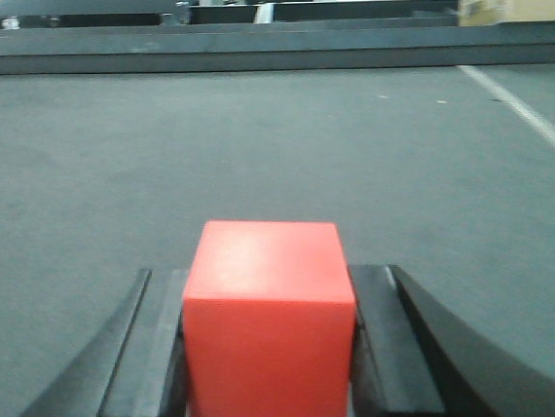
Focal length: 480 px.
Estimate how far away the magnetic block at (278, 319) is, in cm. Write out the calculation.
Actual span ≈ 3.3 cm
Edges: (182, 319), (356, 319)
Span in the image = 356 − 182 = 174 px
Depth = focal length × actual span / span in the image = 480 × 3.3 / 174 = 9.1 cm
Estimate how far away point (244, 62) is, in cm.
98.1
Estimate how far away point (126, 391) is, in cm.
7.6
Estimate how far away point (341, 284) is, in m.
0.096
